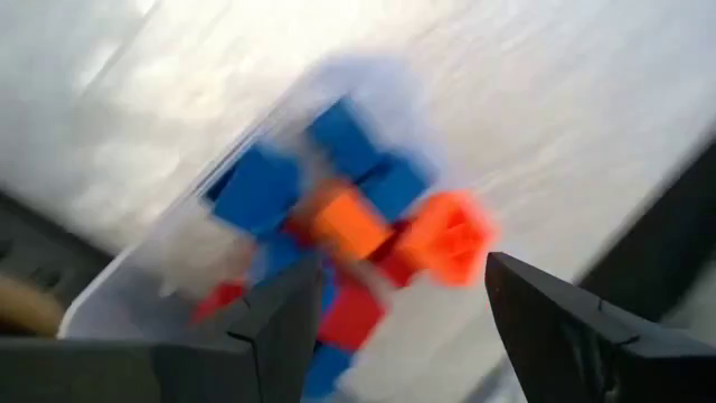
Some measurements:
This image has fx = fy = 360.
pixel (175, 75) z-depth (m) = 0.164
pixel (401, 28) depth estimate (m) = 0.186
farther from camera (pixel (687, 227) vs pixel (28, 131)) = pixel (687, 227)
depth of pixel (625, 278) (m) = 0.285
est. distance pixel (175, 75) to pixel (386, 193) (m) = 0.111
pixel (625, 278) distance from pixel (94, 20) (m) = 0.375
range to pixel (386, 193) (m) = 0.169
